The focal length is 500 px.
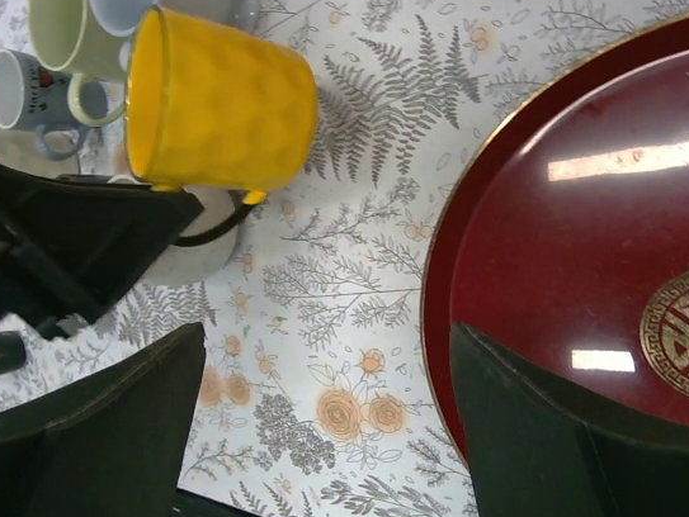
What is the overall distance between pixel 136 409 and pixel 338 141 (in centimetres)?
28.7

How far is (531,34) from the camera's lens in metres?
0.284

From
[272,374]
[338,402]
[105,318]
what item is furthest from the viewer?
[105,318]

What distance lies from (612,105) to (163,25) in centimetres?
22.6

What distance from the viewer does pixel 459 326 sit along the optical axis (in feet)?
0.464

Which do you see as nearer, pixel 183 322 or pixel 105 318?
pixel 183 322

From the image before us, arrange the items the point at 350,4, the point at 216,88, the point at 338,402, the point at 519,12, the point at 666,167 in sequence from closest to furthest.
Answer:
the point at 216,88, the point at 666,167, the point at 519,12, the point at 350,4, the point at 338,402

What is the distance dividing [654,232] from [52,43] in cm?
46.1

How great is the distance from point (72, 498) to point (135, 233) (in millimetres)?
196

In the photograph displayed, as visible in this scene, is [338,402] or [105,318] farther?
[105,318]

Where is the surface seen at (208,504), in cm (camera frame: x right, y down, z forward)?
(-13.3, 24.1, 47.4)

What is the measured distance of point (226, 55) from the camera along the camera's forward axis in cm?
23.3

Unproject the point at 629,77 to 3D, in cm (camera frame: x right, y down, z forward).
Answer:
(14.5, -9.2, 25.7)

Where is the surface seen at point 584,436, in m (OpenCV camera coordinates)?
(0.034, 0.025, 0.070)

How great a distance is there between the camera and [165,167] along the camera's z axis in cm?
24.0

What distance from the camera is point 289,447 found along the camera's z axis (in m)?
0.409

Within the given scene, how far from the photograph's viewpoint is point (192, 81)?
22.3cm

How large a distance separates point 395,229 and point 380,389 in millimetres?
116

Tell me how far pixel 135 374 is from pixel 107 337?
1.624 feet

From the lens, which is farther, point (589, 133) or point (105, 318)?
point (105, 318)

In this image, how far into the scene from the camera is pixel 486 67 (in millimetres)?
299

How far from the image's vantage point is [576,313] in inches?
11.04

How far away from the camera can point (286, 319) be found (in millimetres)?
399
